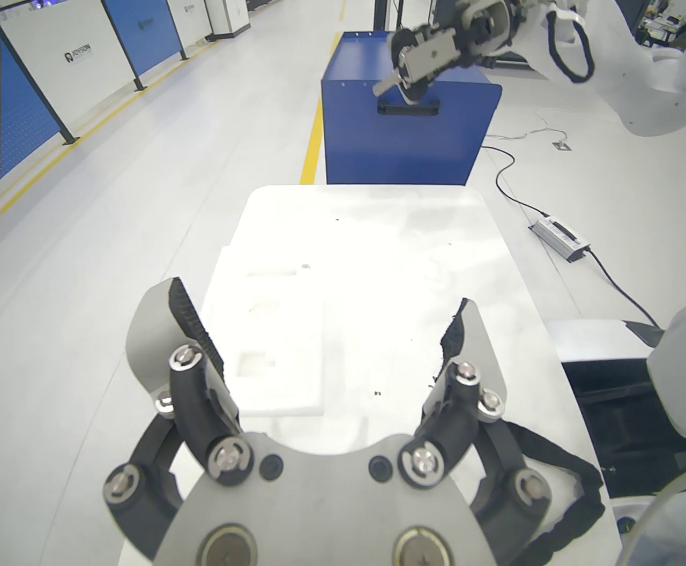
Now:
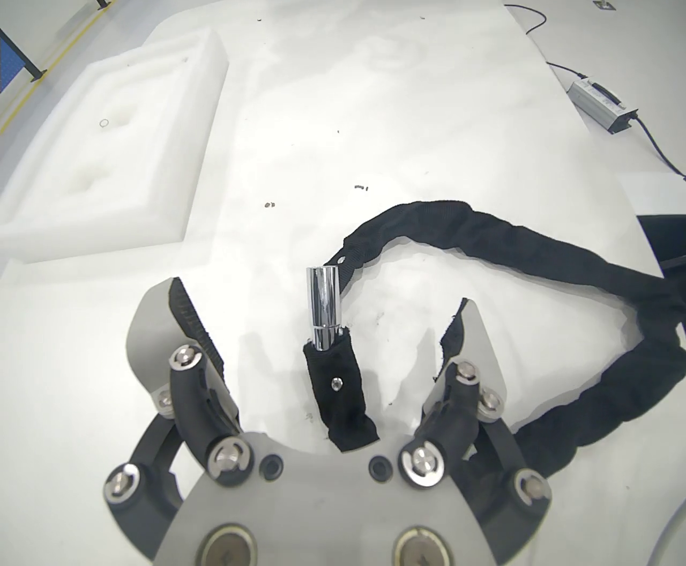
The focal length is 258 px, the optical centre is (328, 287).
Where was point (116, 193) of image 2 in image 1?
[288, 386]
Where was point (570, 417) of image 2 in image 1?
[547, 539]
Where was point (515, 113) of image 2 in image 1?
[513, 339]
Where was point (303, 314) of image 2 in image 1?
hidden
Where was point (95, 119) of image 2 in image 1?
[242, 304]
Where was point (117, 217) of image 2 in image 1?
[295, 408]
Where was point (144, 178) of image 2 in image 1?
[309, 380]
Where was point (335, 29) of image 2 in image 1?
[394, 244]
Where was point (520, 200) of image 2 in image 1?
[520, 406]
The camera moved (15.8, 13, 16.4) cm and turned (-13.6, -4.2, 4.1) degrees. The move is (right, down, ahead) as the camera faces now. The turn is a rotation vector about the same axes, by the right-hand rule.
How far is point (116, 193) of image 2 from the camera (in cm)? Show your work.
Same point in image 1: (288, 386)
Lens distortion: too large to triangulate
Depth: about 20.7 cm
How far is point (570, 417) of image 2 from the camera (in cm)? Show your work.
Same point in image 1: (547, 539)
Lens distortion: too large to triangulate
Depth: about 11.8 cm
